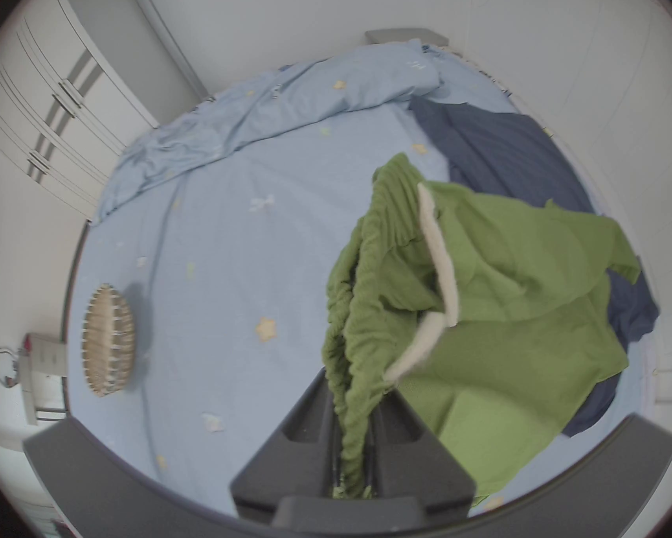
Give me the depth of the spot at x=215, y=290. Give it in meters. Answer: 0.341 m
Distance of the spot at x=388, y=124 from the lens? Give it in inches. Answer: 15.2 in
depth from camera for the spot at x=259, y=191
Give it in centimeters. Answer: 39.4 cm
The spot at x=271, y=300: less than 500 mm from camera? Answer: yes
